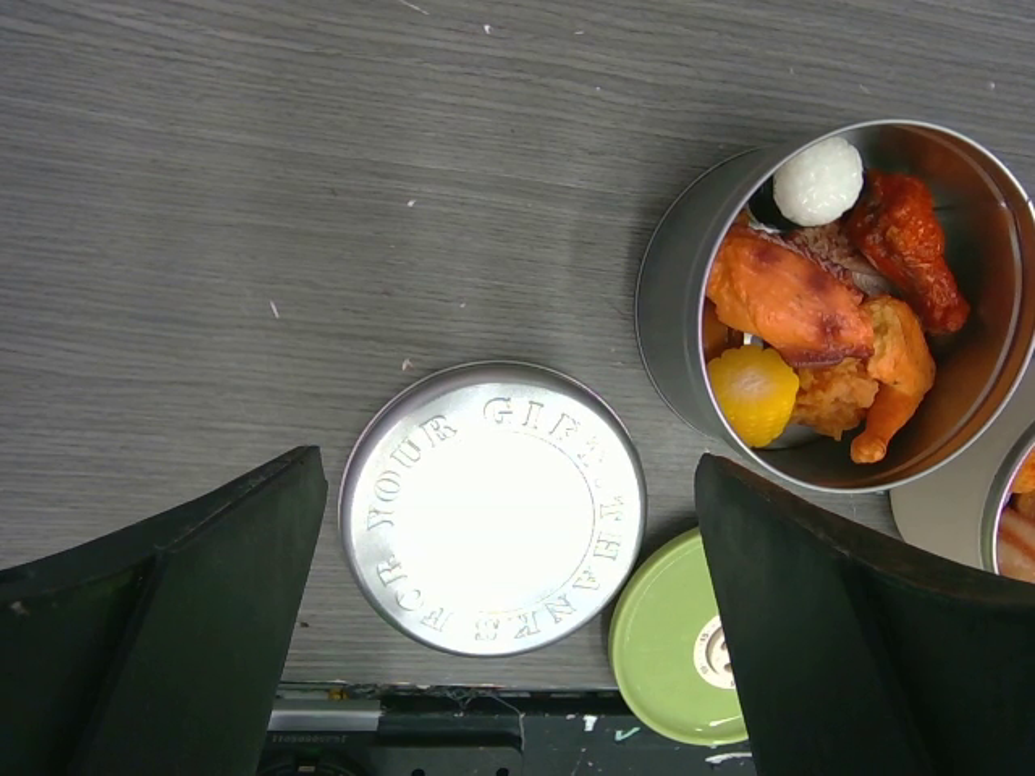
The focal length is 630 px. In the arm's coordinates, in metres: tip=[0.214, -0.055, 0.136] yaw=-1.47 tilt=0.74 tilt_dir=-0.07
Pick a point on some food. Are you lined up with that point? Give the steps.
Food: pixel (752, 380)
Where the gripper would land, going straight down: (468, 390)
Gap right in the image ≈ 0.108 m
Gap up in the image ≈ 0.007 m
Image right, in the arm's axes = (cos(yaw), sin(yaw)) = (cos(-1.47), sin(-1.47)) = (0.101, -0.995)
Image up, in the arm's axes = (-sin(yaw), cos(yaw)) = (0.995, 0.101)
Move = gap right * image right + gap up * image up = 0.108 * (0.101, -0.995) + 0.007 * (0.995, 0.101) = (0.018, -0.107) m
Target = tip + move = (0.214, -0.055) + (0.018, -0.107) = (0.232, -0.162) m
Distance to move = sqrt(0.018^2 + (-0.107)^2) = 0.109 m
Lined up (within 0.02 m)? 0.109 >= 0.02, so no
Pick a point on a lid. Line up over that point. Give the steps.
Lid: pixel (494, 501)
Where the gripper would land, going straight down: (468, 390)
Gap right in the image ≈ 0.011 m
Gap up in the image ≈ -0.048 m
Image right, in the arm's axes = (cos(yaw), sin(yaw)) = (cos(-1.47), sin(-1.47)) = (0.101, -0.995)
Image up, in the arm's axes = (-sin(yaw), cos(yaw)) = (0.995, 0.101)
Move = gap right * image right + gap up * image up = 0.011 * (0.101, -0.995) + (-0.048) * (0.995, 0.101) = (-0.047, -0.016) m
Target = tip + move = (0.214, -0.055) + (-0.047, -0.016) = (0.167, -0.071) m
Distance to move = sqrt((-0.047)^2 + (-0.016)^2) = 0.050 m
Lined up before moving (within 0.02 m)? 0.050 >= 0.02, so no
